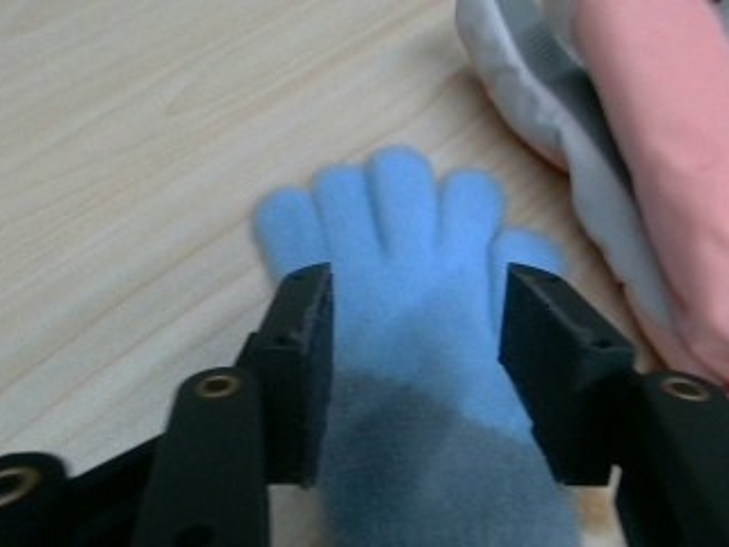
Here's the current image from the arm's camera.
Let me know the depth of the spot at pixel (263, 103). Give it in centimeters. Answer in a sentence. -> The camera is 17.0 cm from the spot at pixel (263, 103).
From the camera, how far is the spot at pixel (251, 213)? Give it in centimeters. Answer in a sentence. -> It's roughly 15.2 cm from the lens.
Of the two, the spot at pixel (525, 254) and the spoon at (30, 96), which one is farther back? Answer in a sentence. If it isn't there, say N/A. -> N/A
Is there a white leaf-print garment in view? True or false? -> false
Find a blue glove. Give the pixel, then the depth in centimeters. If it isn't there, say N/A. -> (422, 343), 11.9 cm
